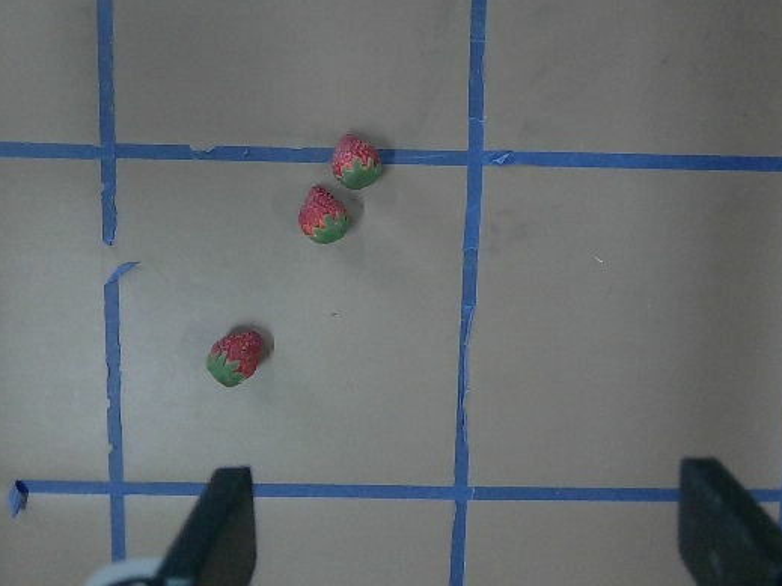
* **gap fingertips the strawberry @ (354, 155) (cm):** 29.8
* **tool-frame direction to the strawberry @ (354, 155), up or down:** up
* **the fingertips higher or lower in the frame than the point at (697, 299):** lower
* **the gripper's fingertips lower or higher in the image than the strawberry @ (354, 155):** lower
